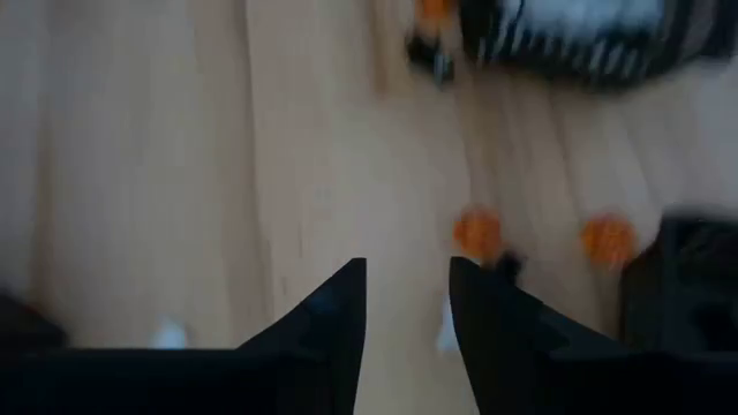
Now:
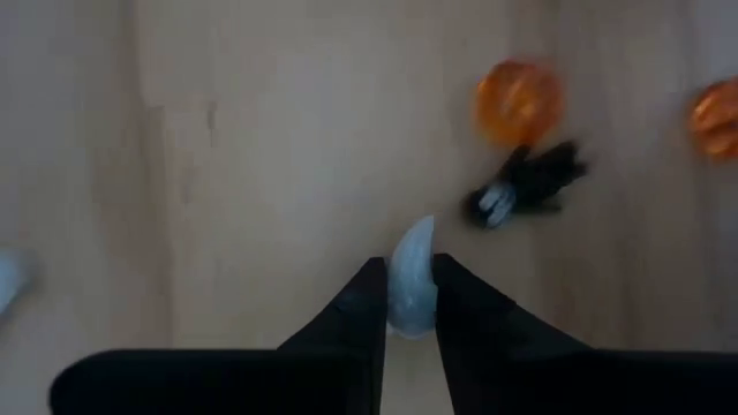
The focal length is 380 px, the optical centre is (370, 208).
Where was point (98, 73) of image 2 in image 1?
[219, 237]
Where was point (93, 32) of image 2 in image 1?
[217, 216]
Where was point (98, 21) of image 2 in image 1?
[220, 209]
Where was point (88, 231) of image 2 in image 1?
[209, 329]
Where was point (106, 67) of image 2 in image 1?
[223, 234]
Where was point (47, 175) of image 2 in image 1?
[188, 297]
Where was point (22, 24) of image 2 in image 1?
[180, 213]
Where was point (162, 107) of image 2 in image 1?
[253, 255]
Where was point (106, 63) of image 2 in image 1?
[223, 232]
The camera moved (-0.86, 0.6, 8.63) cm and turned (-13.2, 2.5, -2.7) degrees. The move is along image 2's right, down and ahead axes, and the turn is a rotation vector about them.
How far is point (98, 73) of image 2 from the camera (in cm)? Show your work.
Same point in image 1: (219, 237)
Lens distortion: small
Without the rotation = (219, 237) rotated by (13.2, -2.5, 2.7) degrees = (198, 141)
Disparity in x = 198 - 98 = 100 px
Pixels from centre = 198 - 370 = -172 px
Depth = (focal length * move right - pixels from centre * move ahead) / disparity = (380 * (-0.86) - (-172) * 8.63) / 100 = (-326.8 - (-1484.36)) / 100 = 1157.56 / 100 = 11.6 cm
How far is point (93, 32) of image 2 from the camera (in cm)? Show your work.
Same point in image 1: (217, 216)
Lens distortion: small
Without the rotation = (217, 216) rotated by (13.2, -2.5, 2.7) degrees = (195, 119)
Disparity in x = 195 - 93 = 102 px
Pixels from centre = 195 - 370 = -175 px
Depth = (focal length * move right - pixels from centre * move ahead) / disparity = (380 * (-0.86) - (-175) * 8.63) / 102 = (-326.8 - (-1510.25)) / 102 = 1183.45 / 102 = 11.6 cm
